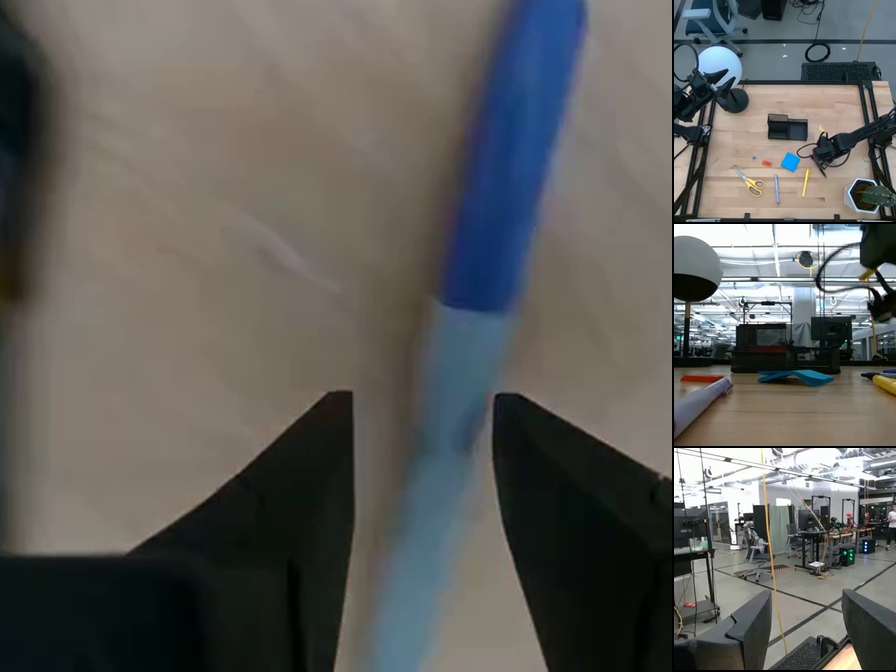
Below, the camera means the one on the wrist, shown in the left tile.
what sideways move puts the gripper in line with the blue pen at (487, 198), in centimeters?

0.9 centimetres to the right.

In the camera's picture, would you move the gripper up or down to point at the blue pen at (487, 198)?
A. down
B. up

B

